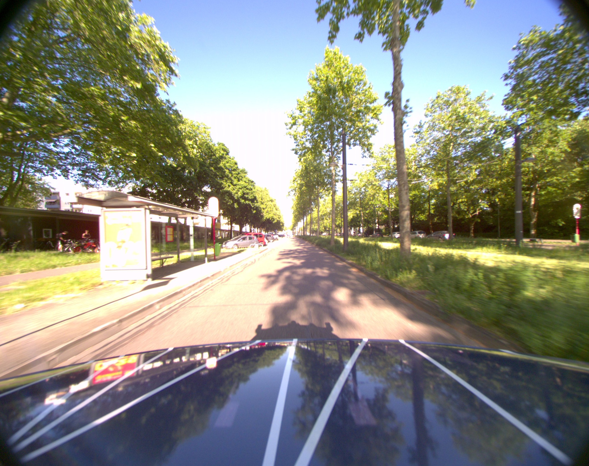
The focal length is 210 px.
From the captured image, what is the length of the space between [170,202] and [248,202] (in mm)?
12517

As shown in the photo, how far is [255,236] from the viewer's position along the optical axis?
22968 mm

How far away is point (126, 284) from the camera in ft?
20.5

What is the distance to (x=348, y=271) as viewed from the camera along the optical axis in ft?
28.5

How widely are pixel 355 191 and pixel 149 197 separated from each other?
37.9 meters

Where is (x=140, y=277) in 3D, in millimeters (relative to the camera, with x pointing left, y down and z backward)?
(4698, 1278, -6272)

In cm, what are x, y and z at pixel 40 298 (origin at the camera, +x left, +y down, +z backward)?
(598, 148, -484)

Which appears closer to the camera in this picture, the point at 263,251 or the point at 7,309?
the point at 7,309

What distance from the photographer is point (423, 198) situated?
37571 mm

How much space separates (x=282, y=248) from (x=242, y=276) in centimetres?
1597

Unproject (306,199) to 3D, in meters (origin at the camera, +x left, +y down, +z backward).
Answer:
(-2.53, -8.27, -48.50)

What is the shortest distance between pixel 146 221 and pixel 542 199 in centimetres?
3313

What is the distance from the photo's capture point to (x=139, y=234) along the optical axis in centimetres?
623

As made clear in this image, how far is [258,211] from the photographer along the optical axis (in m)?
42.3

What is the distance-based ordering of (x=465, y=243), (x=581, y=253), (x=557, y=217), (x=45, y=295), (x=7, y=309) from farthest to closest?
1. (x=557, y=217)
2. (x=465, y=243)
3. (x=581, y=253)
4. (x=45, y=295)
5. (x=7, y=309)

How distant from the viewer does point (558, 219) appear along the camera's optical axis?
952 inches

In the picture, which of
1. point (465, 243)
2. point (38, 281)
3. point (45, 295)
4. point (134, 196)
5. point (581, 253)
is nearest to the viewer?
point (45, 295)

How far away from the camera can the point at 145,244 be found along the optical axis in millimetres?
6239

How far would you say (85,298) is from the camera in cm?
517

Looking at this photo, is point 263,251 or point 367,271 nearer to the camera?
point 367,271

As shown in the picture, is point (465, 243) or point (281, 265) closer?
point (281, 265)

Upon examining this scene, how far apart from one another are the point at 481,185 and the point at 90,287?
3732 cm

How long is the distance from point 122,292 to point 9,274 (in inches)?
243
